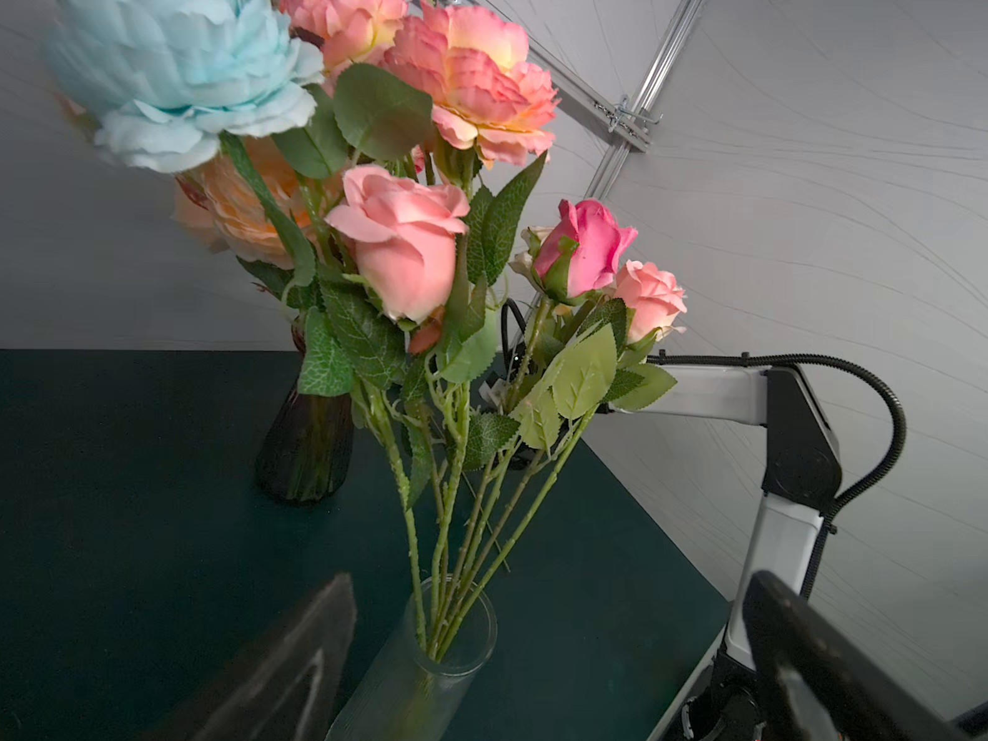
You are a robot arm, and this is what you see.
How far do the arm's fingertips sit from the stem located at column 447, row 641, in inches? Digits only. 10.1
